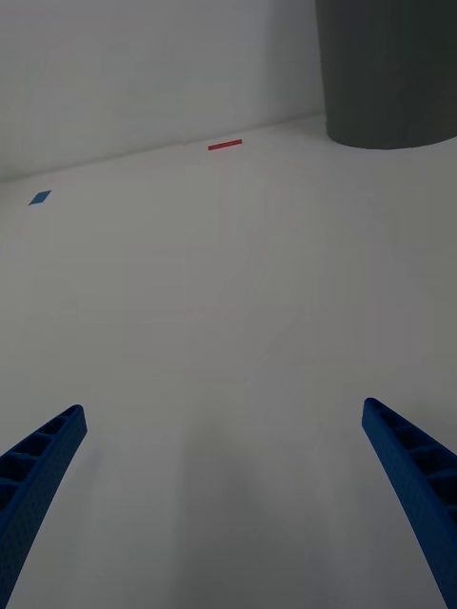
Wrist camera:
1. How far is the point at (401, 45) from where the picture was taken? (Unit: mm) No need to be exact.
326
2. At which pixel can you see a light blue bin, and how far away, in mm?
Light blue bin not visible.
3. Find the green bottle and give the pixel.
Not visible.
4. Locate the gray bin and estimate the distance from the camera (mm).
(389, 76), 345 mm
